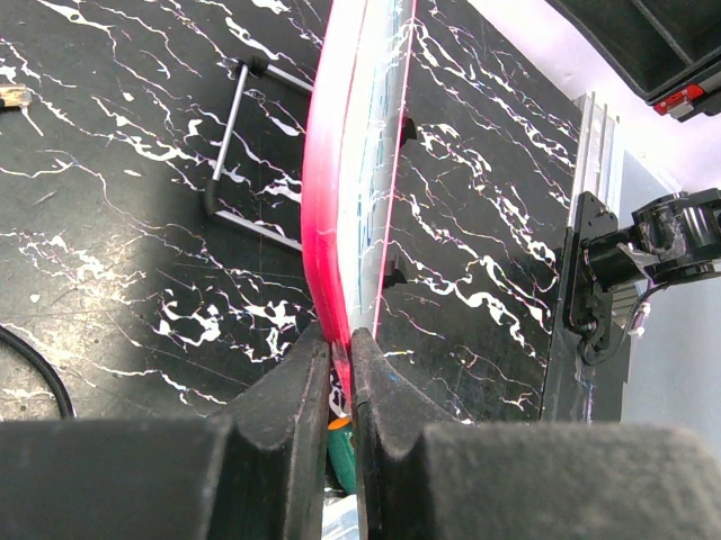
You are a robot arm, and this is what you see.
> How much farther into the scene does the spot at pixel (678, 423) lie than the spot at pixel (14, 126)?
(A) 15.8cm
(B) 31.2cm
(C) 61.4cm
B
> What is the distance between the camera and the spot at pixel (186, 228)?
(A) 17.1cm
(B) 33.1cm
(C) 64.1cm
B
> I'd like the distance from the camera to the spot at pixel (437, 187).
(A) 101.9cm
(B) 48.3cm
B
> I'd like the distance from the camera to the spot at pixel (127, 402).
(A) 51.3cm
(B) 28.2cm
(C) 93.6cm
(D) 15.4cm
B
> Depth to the spot at pixel (145, 395), please.
(A) 13.5cm
(B) 28.8cm
(C) 61.3cm
(D) 6.3cm
B
> Please report the distance between the lens and the spot at pixel (486, 132).
(A) 26.7cm
(B) 55.3cm
B
